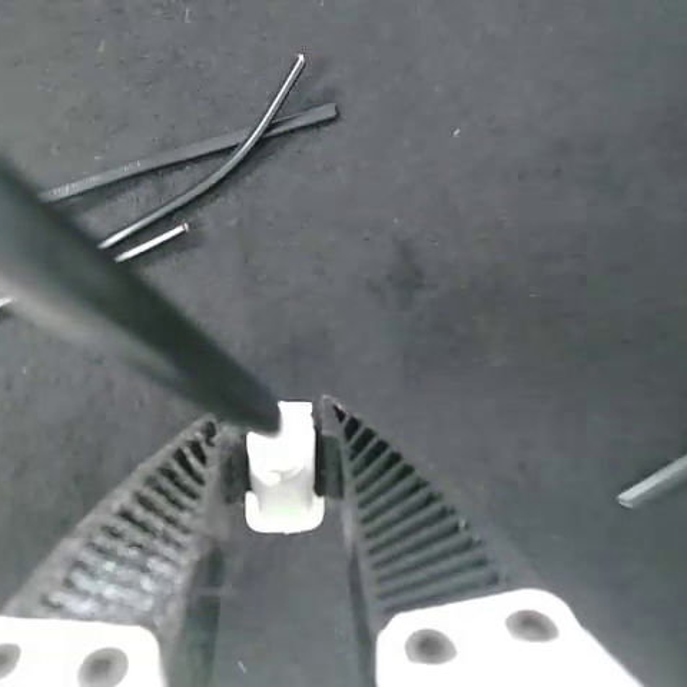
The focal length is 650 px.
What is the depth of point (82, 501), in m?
0.204
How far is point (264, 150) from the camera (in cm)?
21.4
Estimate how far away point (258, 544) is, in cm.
19.4
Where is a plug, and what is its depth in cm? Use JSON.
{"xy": [284, 485], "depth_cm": 12.0}
